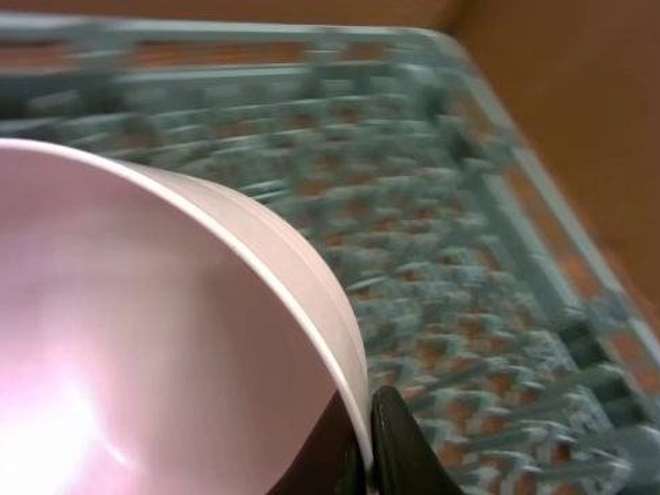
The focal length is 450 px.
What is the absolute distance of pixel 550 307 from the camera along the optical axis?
41.3 centimetres

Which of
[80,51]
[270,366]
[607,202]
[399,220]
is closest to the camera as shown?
[270,366]

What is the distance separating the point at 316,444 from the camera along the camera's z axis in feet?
0.22

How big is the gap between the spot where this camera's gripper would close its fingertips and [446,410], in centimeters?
28.2

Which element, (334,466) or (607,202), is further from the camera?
(607,202)

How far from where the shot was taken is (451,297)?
1.326 ft

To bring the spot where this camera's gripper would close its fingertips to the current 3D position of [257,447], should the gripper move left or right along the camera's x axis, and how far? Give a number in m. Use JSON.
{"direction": "left", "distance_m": 0.028}

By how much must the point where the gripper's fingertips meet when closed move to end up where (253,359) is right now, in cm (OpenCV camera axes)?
(-2.9, -0.3, 3.3)

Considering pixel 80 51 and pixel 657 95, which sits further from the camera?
pixel 657 95

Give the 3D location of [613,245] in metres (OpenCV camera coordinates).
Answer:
(0.366, -0.003, 0.544)

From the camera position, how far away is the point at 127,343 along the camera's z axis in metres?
0.13

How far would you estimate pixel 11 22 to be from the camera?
11.39 inches

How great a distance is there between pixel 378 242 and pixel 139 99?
9.11 inches

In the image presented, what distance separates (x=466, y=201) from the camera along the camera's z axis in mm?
455

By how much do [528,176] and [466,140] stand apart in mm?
79

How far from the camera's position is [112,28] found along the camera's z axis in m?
0.32

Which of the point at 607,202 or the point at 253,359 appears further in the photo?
the point at 607,202

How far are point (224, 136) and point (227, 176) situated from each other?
0.131 ft

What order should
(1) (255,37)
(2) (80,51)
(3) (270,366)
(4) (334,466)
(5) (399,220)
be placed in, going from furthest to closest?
1. (5) (399,220)
2. (1) (255,37)
3. (2) (80,51)
4. (3) (270,366)
5. (4) (334,466)

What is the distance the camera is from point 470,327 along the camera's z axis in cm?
39.3

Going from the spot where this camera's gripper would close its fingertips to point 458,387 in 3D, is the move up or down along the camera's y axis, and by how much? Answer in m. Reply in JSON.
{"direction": "down", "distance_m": 0.081}

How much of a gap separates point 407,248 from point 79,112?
0.29 metres

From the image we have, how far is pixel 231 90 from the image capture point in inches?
15.51

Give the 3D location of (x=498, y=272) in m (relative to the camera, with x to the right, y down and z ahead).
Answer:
(0.167, 0.025, 0.430)

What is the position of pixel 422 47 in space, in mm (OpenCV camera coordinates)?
(98, -211, 462)

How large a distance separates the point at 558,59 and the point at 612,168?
0.15 m

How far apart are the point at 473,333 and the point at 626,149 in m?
0.32
